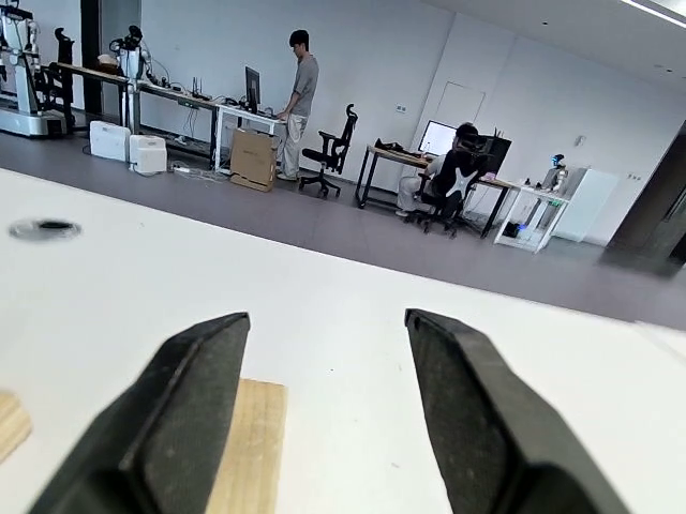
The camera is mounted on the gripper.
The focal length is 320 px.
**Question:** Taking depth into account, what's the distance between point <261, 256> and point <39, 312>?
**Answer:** 18.4 centimetres.

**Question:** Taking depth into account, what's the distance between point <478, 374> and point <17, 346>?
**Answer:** 25.4 centimetres.

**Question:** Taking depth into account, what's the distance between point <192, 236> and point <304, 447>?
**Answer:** 26.7 centimetres.

